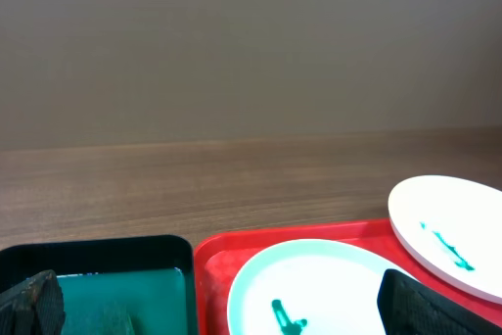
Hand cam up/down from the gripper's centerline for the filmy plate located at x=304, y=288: Down
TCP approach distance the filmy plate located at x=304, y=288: 156 millimetres
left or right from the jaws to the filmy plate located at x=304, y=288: Right
